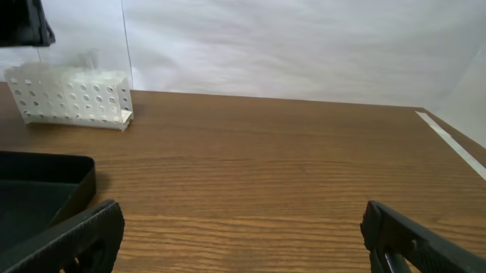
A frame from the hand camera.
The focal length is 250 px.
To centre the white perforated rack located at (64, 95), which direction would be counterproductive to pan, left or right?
Right
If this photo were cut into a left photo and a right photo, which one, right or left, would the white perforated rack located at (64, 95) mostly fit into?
Left
